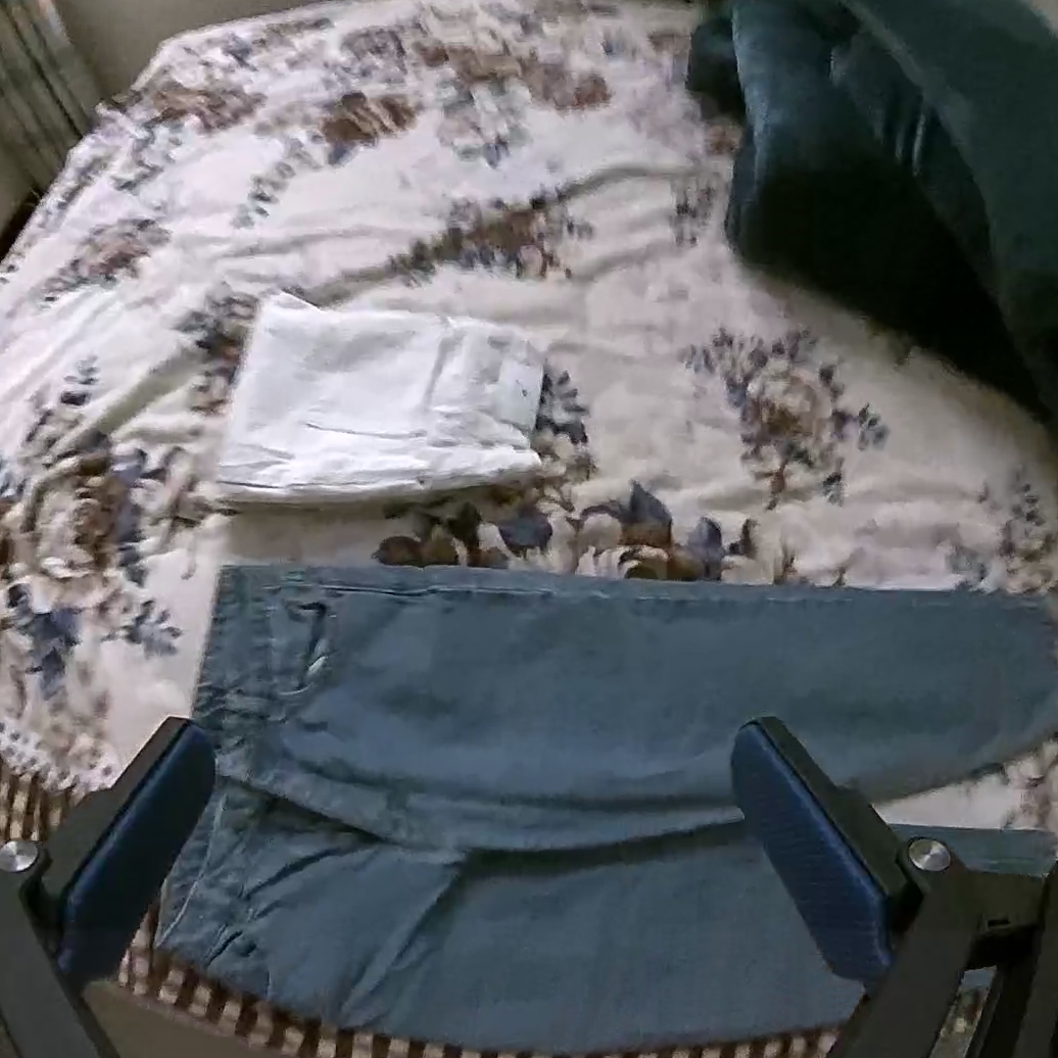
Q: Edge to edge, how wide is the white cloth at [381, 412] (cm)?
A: Around 29.6 cm.
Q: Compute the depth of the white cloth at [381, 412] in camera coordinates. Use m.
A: Around 0.549 m.
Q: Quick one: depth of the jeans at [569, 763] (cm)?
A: Around 45.5 cm.
